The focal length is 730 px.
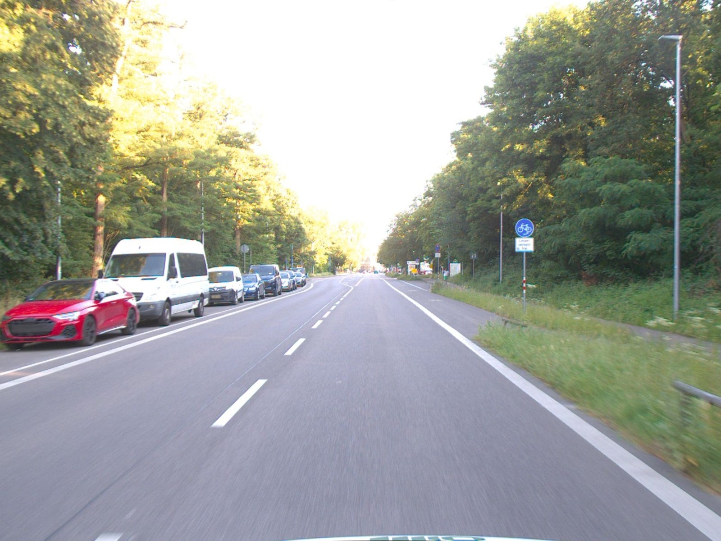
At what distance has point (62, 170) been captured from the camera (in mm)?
23666

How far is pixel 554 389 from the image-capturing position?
9.11 m

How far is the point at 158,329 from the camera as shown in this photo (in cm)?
1881

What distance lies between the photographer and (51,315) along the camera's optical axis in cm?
1552

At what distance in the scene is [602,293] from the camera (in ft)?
100

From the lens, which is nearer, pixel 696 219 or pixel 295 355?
pixel 295 355

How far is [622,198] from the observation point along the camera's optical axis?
31.7 metres

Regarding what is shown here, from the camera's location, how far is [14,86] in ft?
68.5

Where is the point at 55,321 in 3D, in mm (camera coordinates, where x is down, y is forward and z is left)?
(1004, 15352, 6313)

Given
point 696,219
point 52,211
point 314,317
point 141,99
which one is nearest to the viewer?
point 314,317

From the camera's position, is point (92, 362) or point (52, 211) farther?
point (52, 211)

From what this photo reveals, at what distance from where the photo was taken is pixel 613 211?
3129 centimetres

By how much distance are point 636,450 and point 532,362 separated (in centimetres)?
525

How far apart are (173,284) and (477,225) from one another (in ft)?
139

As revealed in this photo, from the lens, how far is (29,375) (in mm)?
10730

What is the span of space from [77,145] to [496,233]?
42.0 metres

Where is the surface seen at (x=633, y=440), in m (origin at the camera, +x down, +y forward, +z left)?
(1.47, 6.51, -2.48)

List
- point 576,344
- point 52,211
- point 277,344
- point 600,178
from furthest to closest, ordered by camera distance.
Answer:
point 600,178 > point 52,211 > point 277,344 > point 576,344

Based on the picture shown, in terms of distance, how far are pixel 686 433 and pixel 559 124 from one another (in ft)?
124

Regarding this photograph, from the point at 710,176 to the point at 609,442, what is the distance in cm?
3470

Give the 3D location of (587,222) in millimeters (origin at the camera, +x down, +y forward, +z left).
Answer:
(-2208, 34553, -10902)

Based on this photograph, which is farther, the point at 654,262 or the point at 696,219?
the point at 654,262

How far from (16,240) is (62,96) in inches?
198
